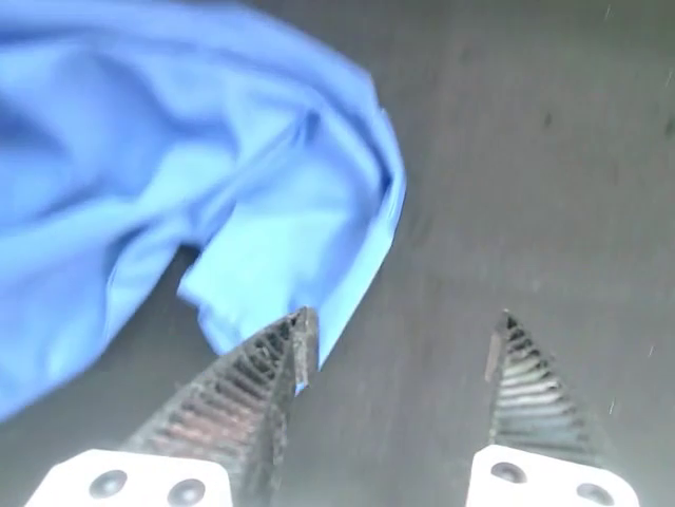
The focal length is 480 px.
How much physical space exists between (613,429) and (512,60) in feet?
0.78

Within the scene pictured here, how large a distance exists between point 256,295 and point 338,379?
72mm

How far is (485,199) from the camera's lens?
28.9 centimetres

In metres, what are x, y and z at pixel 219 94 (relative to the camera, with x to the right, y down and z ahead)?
(-0.063, -0.084, 0.268)

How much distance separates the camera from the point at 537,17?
0.925ft

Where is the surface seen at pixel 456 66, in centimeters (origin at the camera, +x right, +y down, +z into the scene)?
(7.2, -10.5, 28.1)

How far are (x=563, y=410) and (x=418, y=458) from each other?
232 millimetres

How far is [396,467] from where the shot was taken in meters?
0.30

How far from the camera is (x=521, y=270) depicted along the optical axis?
0.965ft

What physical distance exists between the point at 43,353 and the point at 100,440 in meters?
0.06

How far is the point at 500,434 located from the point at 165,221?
229 mm

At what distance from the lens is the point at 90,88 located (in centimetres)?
26.5

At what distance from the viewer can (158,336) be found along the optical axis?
0.28m

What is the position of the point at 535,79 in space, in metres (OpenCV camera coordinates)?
(0.120, -0.098, 0.285)

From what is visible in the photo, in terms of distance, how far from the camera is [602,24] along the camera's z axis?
28.5 centimetres

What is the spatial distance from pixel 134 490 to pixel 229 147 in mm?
222

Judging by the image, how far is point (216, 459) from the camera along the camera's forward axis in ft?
0.27

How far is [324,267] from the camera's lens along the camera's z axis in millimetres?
281
